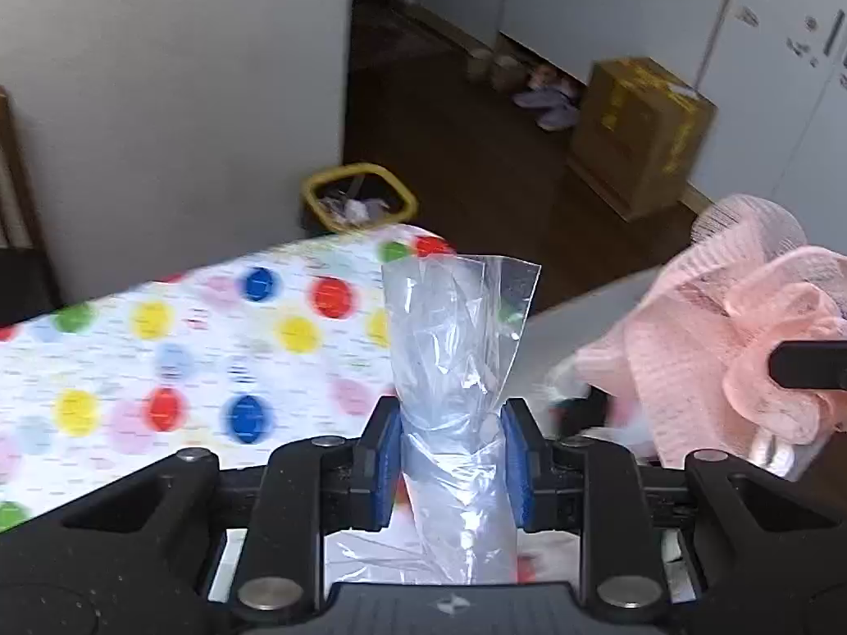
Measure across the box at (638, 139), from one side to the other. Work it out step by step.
Physical span ~ 39.0 cm
Edge pixels: (579, 117), (693, 160)
Apparent span = sqrt((693 - 579)**2 + (160 - 117)**2) = 122 px
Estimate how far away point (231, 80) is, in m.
1.13
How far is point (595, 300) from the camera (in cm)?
46.8
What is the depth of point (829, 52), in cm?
140.2
